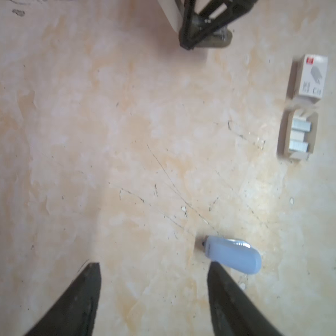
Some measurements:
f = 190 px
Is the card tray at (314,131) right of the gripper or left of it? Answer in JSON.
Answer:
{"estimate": "right"}
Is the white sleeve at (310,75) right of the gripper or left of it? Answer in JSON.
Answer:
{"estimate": "right"}
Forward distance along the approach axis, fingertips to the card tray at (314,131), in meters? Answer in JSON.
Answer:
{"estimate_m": 0.177}
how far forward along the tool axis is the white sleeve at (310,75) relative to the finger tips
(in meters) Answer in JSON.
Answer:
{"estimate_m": 0.209}
